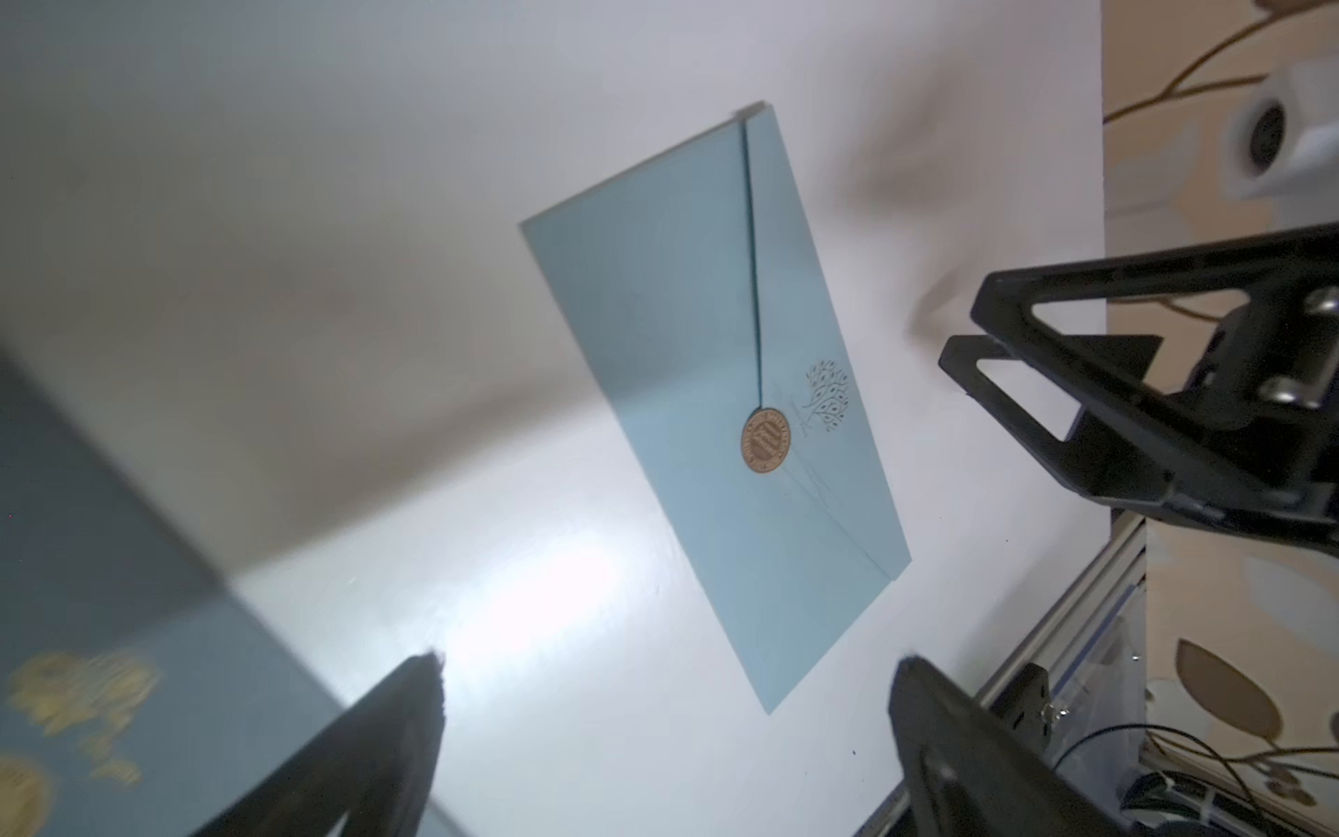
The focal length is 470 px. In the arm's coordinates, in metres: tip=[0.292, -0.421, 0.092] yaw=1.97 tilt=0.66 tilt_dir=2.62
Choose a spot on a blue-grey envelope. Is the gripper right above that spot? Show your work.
Blue-grey envelope: pixel (676, 257)
Spot straight below the gripper: (552, 559)
Error right in the picture ≈ 0.047 m
Error up in the picture ≈ 0.098 m
Picture right, in the arm's axes = (cos(yaw), sin(yaw)) = (cos(1.97), sin(1.97)) = (-0.389, 0.921)
Picture up, in the arm's axes = (-sin(yaw), cos(yaw)) = (-0.921, -0.389)
Move = error right × picture right + error up × picture up = 0.047 × (-0.389, 0.921) + 0.098 × (-0.921, -0.389) = (-0.109, 0.005) m
Target = tip + move = (0.292, -0.421) + (-0.109, 0.005) = (0.183, -0.416) m
Length of the move = √((-0.109)² + 0.005²) = 0.109 m
Lined up (within 0.02 m)? 0.109 ≥ 0.02, so no
